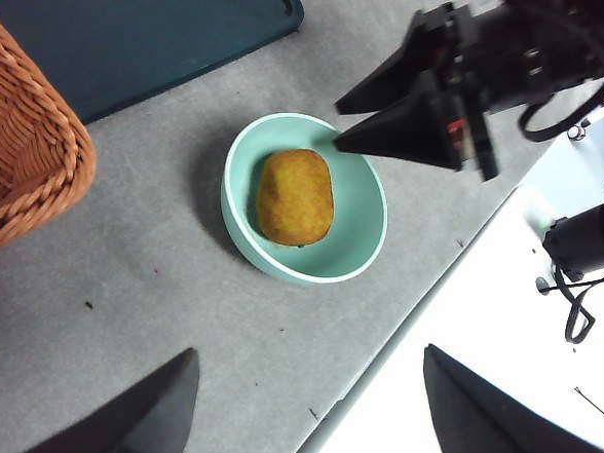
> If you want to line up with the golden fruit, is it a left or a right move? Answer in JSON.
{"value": "left"}
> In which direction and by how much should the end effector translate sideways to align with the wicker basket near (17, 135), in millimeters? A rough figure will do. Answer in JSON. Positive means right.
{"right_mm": -158}
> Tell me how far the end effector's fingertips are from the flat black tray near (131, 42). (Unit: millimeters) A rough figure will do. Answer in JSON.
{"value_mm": 307}
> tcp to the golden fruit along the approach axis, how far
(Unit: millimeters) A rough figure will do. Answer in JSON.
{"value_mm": 203}
